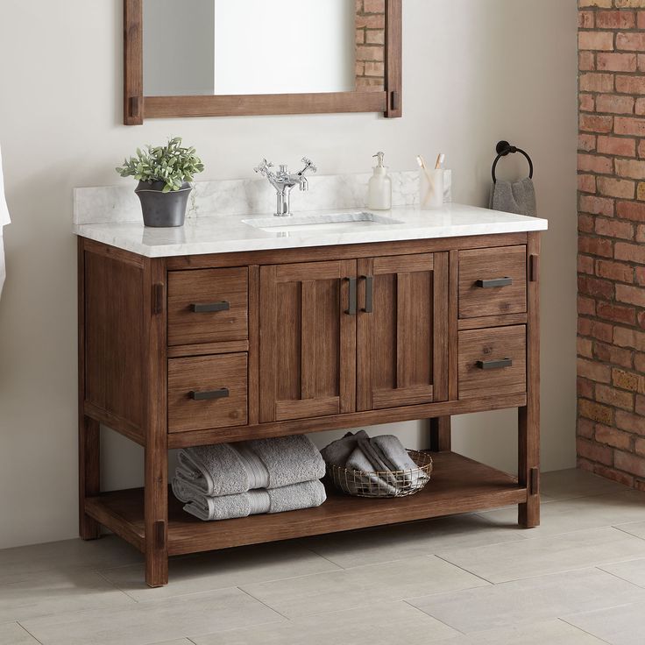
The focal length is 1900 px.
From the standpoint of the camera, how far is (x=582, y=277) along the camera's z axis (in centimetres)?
646

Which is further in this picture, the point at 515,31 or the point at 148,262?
the point at 515,31

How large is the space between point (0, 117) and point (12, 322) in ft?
1.87

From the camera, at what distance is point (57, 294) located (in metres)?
5.32

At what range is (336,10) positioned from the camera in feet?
18.6

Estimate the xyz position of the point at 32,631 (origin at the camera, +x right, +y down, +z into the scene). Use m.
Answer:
(-0.68, 0.73, 4.49)

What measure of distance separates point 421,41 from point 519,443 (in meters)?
1.30

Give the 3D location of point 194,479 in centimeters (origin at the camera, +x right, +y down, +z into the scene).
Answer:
(-35, 43, 517)

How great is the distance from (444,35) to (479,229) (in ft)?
3.18

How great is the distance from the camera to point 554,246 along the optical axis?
6.40 meters

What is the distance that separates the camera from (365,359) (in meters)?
5.18

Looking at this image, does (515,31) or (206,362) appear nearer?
(206,362)

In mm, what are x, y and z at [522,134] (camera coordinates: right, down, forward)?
(657, -617, 6245)

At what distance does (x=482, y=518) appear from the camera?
5.80 metres

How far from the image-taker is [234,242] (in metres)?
4.79

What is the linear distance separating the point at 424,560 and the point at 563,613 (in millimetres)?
655

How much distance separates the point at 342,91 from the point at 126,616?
188 cm

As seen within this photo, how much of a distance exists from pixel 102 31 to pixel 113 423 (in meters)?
1.07

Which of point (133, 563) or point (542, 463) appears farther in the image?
point (542, 463)

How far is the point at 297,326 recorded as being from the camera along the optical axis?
16.5ft

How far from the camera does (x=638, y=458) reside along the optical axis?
6.21 m
